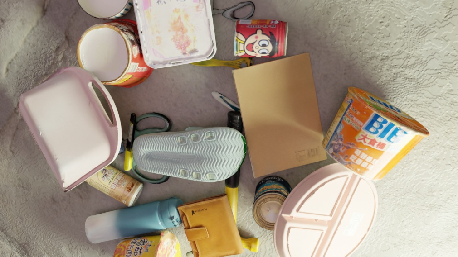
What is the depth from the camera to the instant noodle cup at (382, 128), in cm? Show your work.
Edge pixels: (347, 92), (427, 136)
True span across the line of sight ≈ 16.0 cm
Span in the image = √((427 - 347)² + (136 - 92)²) = 91 px
Focal length ≈ 420 px
Depth = focal length · true span / span in the image = 420 · 16.0 / 91 = 73.8 cm
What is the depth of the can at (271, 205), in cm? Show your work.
Edge pixels: (282, 177), (259, 226)
True span across the line of sight ≈ 10.4 cm
Span in the image = √((282 - 259)² + (226 - 177)²) = 54 px
Depth = focal length · true span / span in the image = 420 · 10.4 / 54 = 80.9 cm
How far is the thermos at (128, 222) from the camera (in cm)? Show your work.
Edge pixels: (85, 232), (178, 211)
True span across the line of sight ≈ 20.7 cm
Span in the image = √((178 - 85)² + (232 - 211)²) = 95 px
Depth = focal length · true span / span in the image = 420 · 20.7 / 95 = 91.5 cm
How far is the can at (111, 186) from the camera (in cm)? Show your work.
Edge pixels: (95, 173), (138, 197)
True span across the line of sight ≈ 10.6 cm
Span in the image = √((138 - 95)² + (197 - 173)²) = 49 px
Depth = focal length · true span / span in the image = 420 · 10.6 / 49 = 90.9 cm
